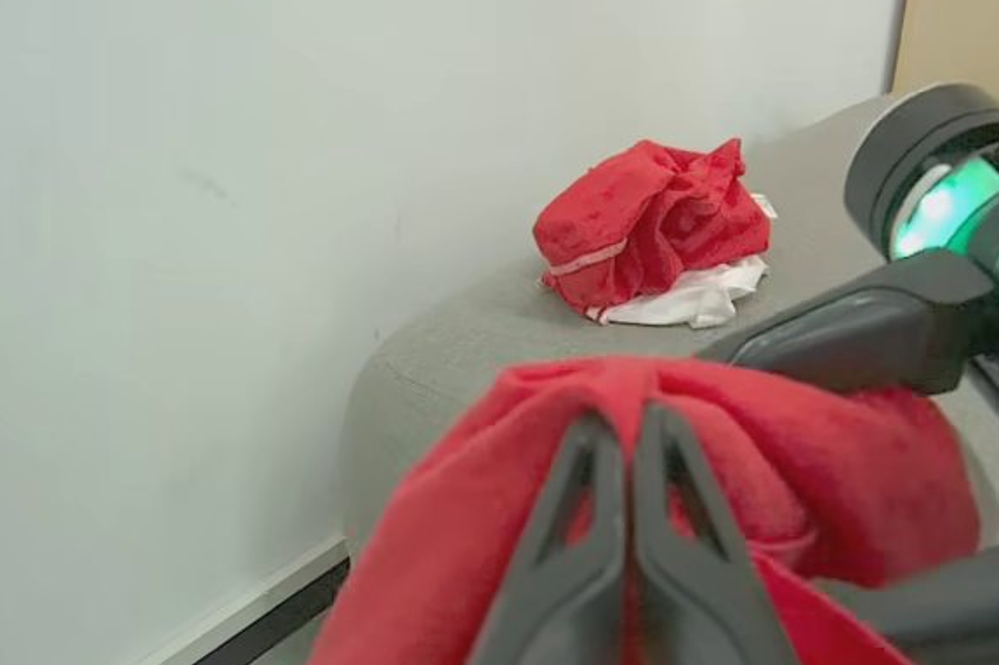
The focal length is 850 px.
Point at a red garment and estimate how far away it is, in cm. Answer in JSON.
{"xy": [655, 217], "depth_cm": 56.3}
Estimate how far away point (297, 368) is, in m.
0.736
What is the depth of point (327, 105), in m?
0.682
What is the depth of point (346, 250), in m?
0.743
